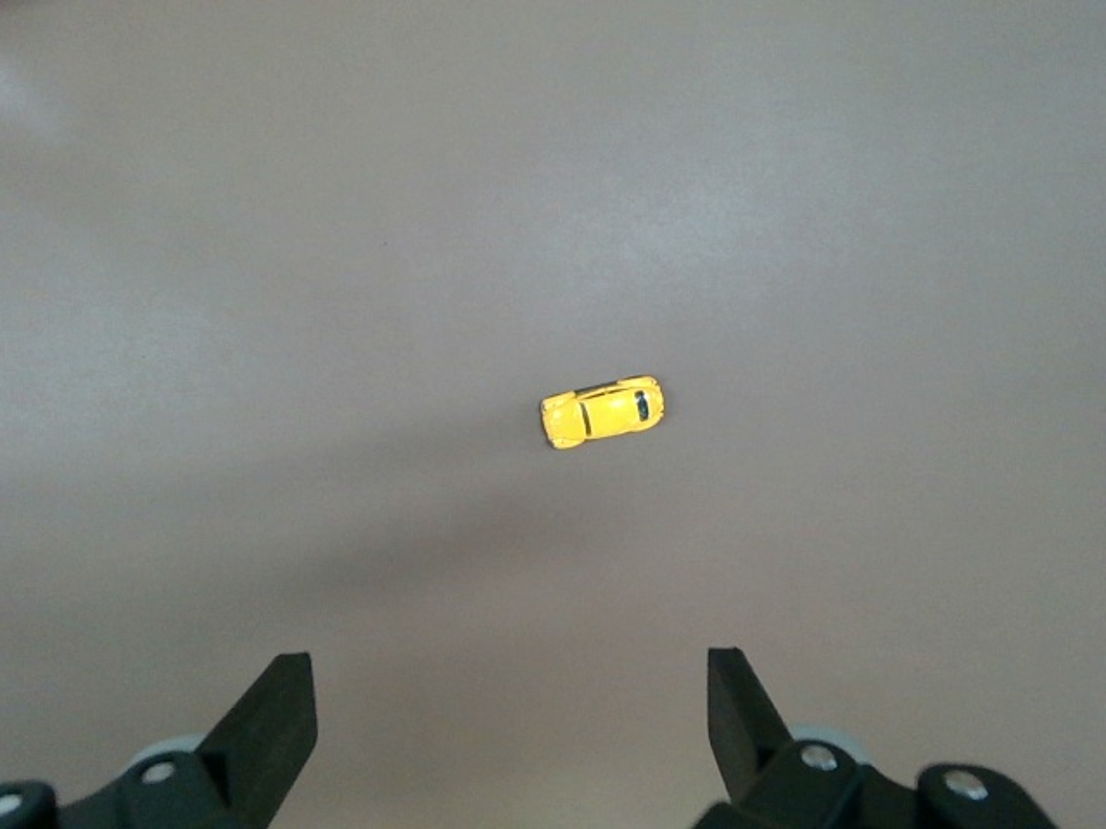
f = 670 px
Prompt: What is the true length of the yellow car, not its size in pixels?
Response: 0.105m

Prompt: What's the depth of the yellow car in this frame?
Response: 0.572m

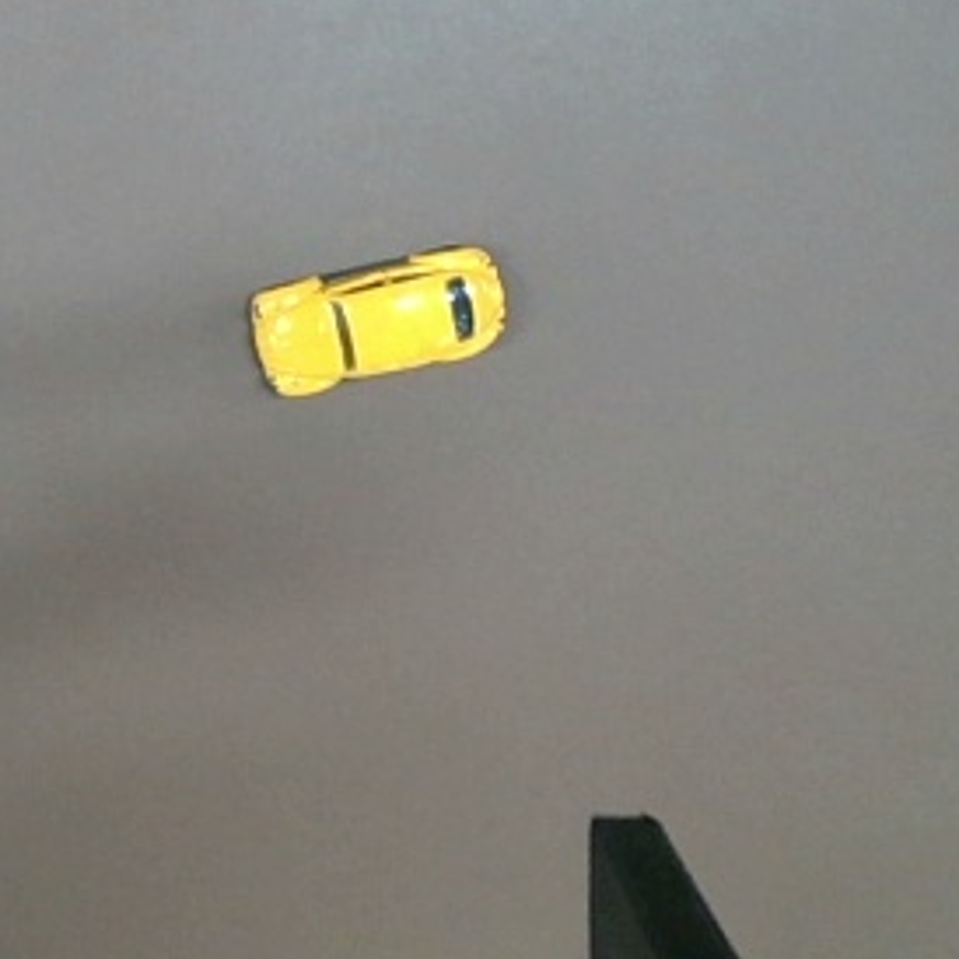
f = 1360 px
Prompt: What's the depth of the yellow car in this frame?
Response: 0.558m

